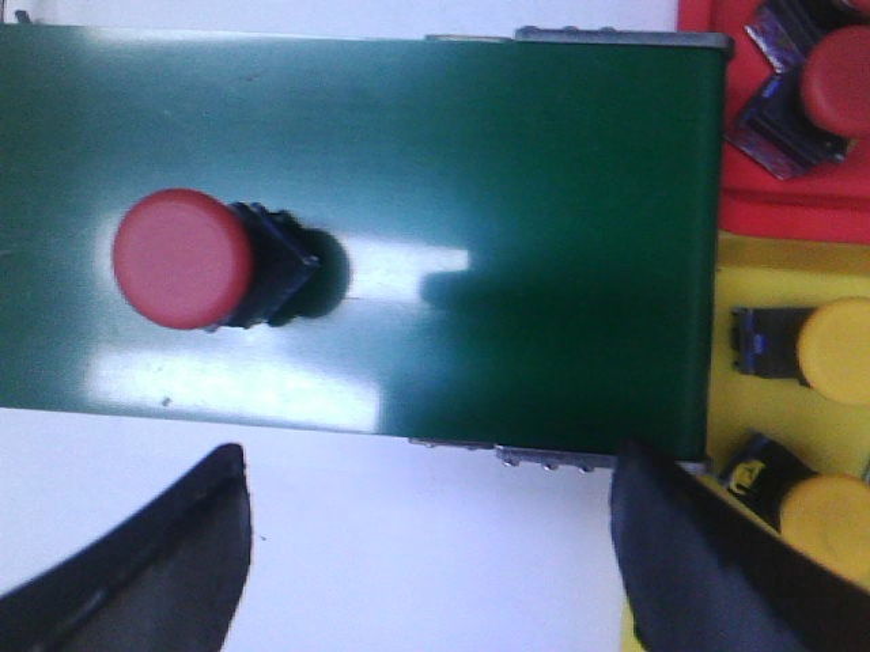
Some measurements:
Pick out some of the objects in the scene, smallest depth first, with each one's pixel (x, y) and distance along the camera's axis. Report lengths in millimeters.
red push button: [182, 258]; 190 mm
red push button: [835, 83]; 231 mm
yellow push button: [833, 344]; 233 mm
yellow push button: [827, 518]; 235 mm
green metal tray: [526, 228]; 247 mm

